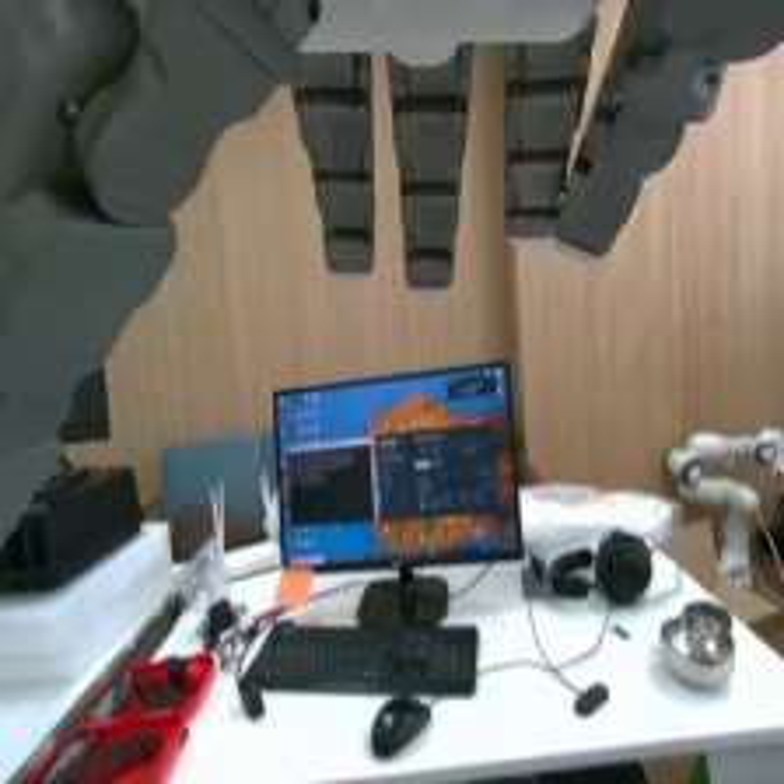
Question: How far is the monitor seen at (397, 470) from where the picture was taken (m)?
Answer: 1.068 m

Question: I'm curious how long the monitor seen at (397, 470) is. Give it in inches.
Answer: 20.8 in

